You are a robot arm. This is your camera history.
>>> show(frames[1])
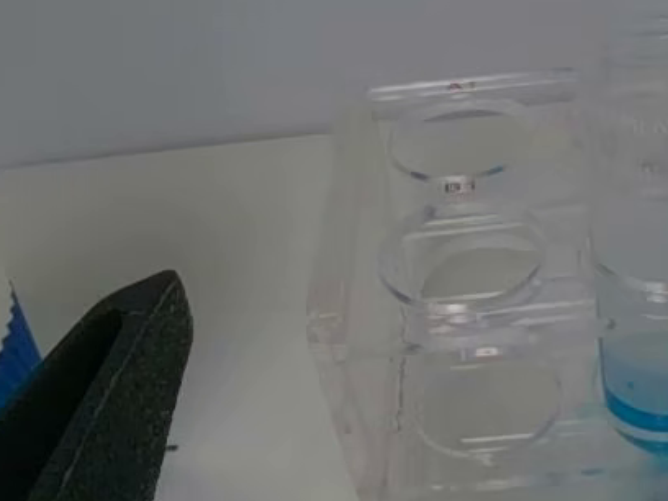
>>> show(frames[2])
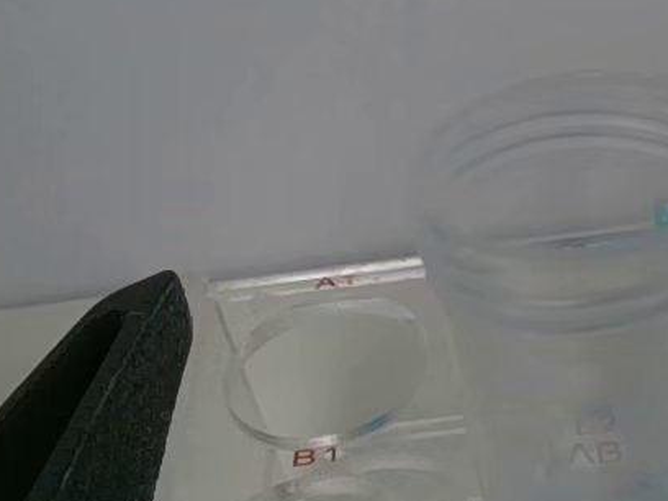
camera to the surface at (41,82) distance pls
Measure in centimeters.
27.1 centimeters.

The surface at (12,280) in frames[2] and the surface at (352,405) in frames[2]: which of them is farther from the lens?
The surface at (12,280) in frames[2].

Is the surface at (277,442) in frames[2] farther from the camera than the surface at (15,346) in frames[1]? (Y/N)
Y.

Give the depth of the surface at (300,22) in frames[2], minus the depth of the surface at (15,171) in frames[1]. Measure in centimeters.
-13.6 centimeters.

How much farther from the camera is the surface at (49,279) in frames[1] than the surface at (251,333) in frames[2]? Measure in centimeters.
5.7 centimeters.

